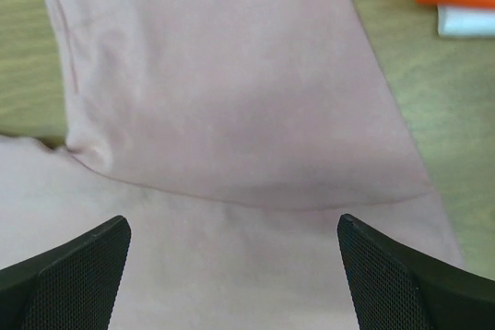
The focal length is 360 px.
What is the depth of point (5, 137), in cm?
24.8
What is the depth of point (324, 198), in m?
0.21
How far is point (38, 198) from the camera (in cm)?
24.8
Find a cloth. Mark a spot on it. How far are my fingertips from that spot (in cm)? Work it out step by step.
Where the fingertips would meet: pixel (231, 223), depth ≈ 14.9 cm
Cloth: pixel (457, 21), depth ≈ 17.0 cm
Ahead = object depth - fingertip depth = 17.0 - 14.9 = 2.1 cm
Right of the fingertips ≈ 10.6 cm
Down from the fingertips ≈ -9.2 cm
Distance = √(ahead² + right² + down²) = √(2.1² + 10.6² + (-9.2)²) = 14.2 cm
